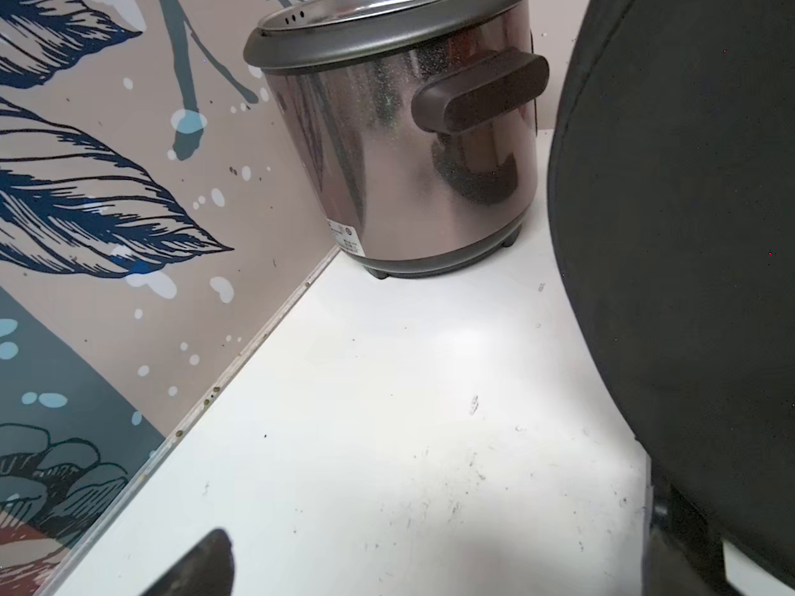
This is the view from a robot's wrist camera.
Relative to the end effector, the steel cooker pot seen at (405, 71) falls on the left.
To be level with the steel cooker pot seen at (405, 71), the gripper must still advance 0.20m.
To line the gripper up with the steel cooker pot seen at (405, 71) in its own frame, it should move 0.02m to the left and 0.09m up.
